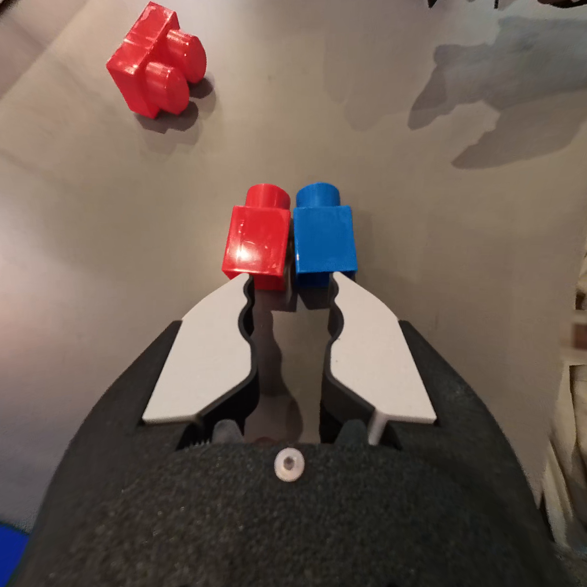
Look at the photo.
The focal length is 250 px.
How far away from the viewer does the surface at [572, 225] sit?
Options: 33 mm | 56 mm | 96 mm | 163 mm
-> 163 mm
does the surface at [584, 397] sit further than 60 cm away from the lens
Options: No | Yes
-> No
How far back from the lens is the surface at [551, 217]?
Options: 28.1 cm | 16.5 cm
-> 16.5 cm
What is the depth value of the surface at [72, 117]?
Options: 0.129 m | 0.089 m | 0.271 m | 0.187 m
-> 0.187 m
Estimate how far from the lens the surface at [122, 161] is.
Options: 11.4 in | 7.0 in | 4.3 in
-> 7.0 in
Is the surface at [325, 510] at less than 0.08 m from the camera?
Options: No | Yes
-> Yes
